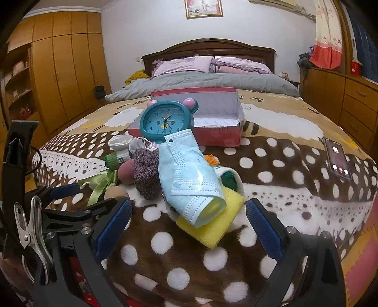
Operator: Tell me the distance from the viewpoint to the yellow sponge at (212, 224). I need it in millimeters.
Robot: 141 mm
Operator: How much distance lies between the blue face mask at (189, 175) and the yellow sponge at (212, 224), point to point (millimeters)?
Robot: 60 mm
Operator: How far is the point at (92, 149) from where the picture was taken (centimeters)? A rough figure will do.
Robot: 39 cm
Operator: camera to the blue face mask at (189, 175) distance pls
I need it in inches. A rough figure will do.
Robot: 6 in
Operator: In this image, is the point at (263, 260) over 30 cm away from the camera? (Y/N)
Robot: N
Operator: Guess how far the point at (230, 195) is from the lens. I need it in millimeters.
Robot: 153 mm
